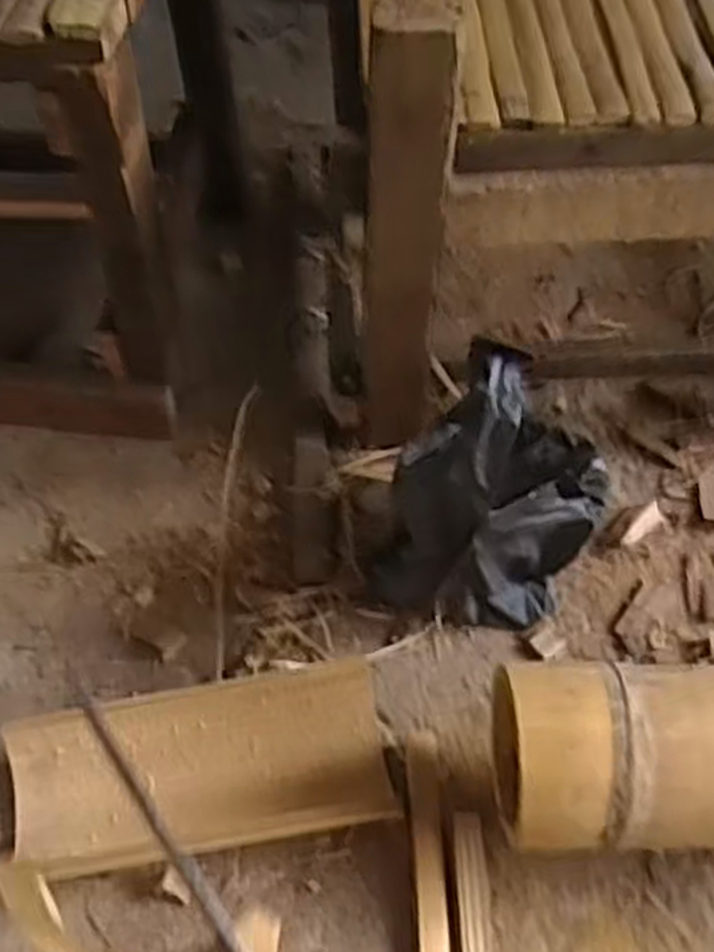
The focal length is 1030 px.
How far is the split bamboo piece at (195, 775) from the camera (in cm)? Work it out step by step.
Edges: (14, 802), (381, 735)
Real span ≈ 27.7 cm
Apparent span = √((381 − 14)² + (802 − 735)²) = 373 px
Depth = focal length × real span ÷ apparent span = 1030 × 27.7 ÷ 373 = 76.5 cm
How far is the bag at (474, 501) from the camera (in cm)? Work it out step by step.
Edges: (529, 353), (384, 606)
Real span ≈ 21.7 cm
Apparent span = √((529 − 384)² + (606 − 353)²) = 292 px
Depth = focal length × real span ÷ apparent span = 1030 × 21.7 ÷ 292 = 76.5 cm
